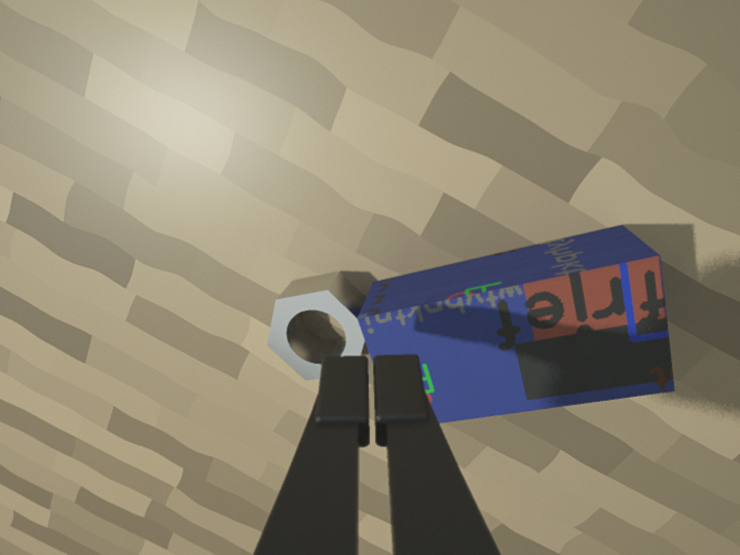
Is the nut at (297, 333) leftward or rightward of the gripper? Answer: The nut at (297, 333)? left.
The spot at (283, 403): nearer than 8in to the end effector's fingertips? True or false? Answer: True.
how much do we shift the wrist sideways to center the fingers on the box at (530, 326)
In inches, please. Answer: About 1.7in right.
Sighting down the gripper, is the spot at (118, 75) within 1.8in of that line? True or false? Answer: False.
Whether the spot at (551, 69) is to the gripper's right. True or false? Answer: True.
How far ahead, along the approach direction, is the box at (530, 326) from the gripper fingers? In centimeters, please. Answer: That'd be 1.9cm.
